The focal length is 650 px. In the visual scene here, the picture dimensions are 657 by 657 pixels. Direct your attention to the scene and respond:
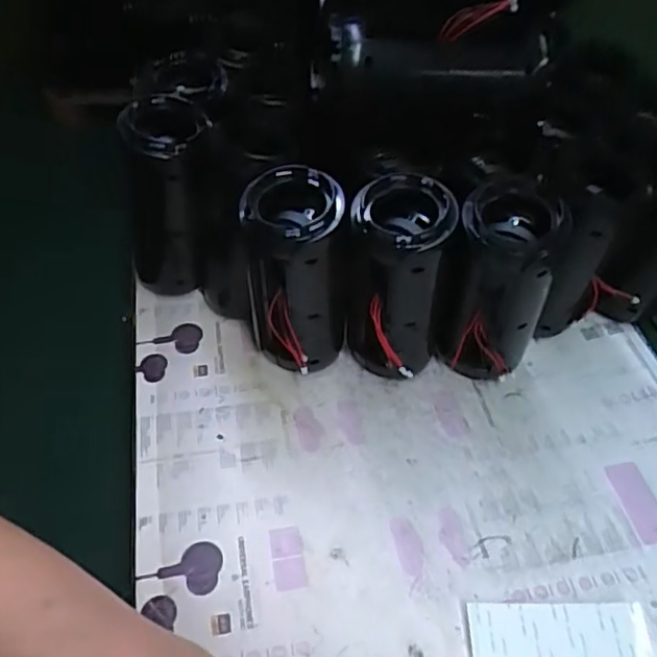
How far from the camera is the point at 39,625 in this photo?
26.6cm

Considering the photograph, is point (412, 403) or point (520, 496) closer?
point (520, 496)

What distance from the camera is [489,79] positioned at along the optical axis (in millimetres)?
428

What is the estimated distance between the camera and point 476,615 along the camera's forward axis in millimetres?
354

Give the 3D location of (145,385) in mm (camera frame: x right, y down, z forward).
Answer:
(-131, 41, 463)

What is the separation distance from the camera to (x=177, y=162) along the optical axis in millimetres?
418

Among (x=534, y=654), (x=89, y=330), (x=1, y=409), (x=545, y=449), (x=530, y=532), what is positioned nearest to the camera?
(x=534, y=654)

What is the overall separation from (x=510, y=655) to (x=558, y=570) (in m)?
0.064

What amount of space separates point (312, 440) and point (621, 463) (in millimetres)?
206

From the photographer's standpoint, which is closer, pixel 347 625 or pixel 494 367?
pixel 347 625

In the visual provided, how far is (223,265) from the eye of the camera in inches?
19.68

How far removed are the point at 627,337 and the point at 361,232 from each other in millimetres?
250

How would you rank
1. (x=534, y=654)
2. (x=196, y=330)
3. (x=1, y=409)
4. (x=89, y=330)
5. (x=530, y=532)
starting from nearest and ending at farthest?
(x=534, y=654), (x=530, y=532), (x=196, y=330), (x=89, y=330), (x=1, y=409)

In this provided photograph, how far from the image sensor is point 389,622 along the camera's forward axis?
0.357m

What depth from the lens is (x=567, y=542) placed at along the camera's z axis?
39.4cm

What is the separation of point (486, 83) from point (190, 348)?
0.281m

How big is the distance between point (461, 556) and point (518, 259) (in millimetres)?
179

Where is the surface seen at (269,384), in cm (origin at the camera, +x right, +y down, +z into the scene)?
(-4.2, 4.0, 46.4)

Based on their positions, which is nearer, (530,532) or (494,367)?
(530,532)

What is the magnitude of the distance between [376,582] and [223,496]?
0.349ft

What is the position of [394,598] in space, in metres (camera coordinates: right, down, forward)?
(0.038, 0.153, 0.367)

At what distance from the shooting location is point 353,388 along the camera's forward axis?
0.461 metres

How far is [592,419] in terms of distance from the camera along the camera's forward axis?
1.488ft
